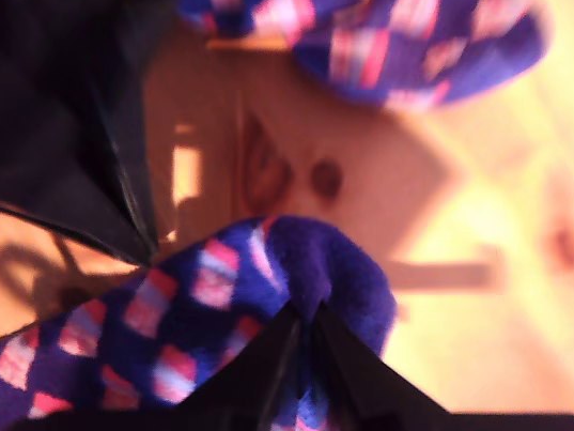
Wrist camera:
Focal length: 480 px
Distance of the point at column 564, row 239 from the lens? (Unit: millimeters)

207

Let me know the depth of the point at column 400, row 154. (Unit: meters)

0.201

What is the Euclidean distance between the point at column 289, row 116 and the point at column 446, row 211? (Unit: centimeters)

7.7

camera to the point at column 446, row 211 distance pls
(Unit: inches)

8.0

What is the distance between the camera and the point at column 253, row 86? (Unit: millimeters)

197

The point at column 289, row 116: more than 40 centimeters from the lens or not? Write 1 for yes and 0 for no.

0

